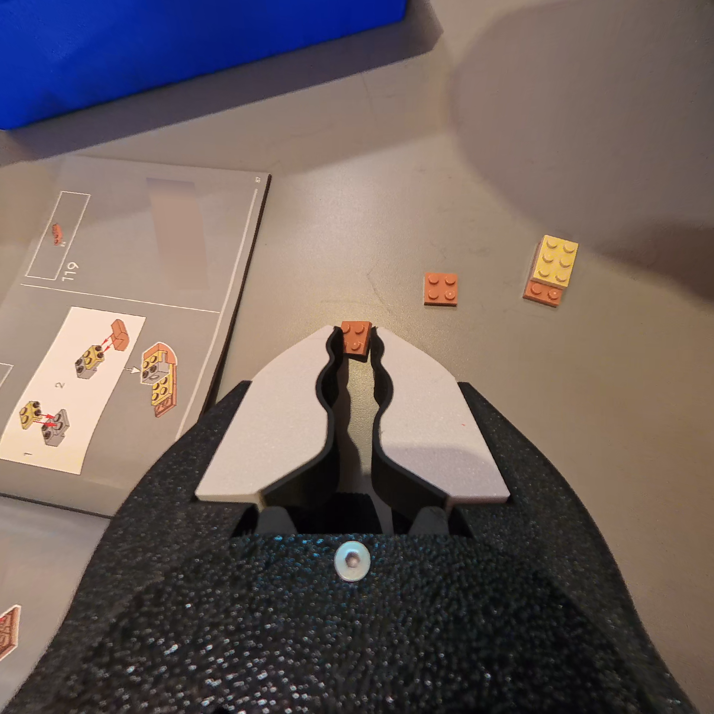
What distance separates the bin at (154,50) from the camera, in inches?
6.7 inches
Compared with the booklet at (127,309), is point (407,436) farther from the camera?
no
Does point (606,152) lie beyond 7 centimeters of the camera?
yes
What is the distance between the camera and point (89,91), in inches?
7.0 inches
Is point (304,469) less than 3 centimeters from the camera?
no
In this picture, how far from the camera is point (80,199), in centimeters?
17.4 centimeters
